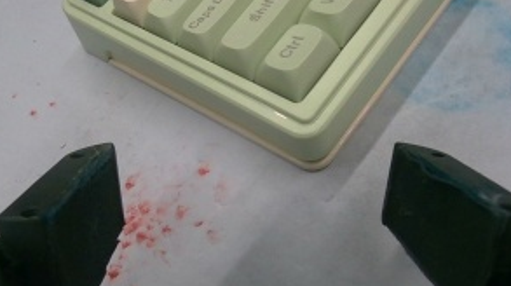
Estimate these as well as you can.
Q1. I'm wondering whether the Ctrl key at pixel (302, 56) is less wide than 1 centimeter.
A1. No

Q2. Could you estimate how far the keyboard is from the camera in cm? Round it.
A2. 12 centimeters

